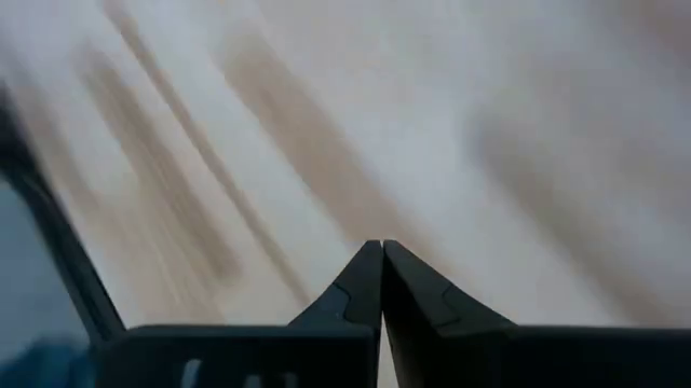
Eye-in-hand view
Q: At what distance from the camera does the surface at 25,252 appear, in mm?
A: 238 mm
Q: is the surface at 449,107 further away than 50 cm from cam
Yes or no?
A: no
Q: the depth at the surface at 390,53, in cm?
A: 23.8 cm
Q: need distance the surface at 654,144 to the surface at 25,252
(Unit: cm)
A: 40.9 cm
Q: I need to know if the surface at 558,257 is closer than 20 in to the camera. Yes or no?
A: yes
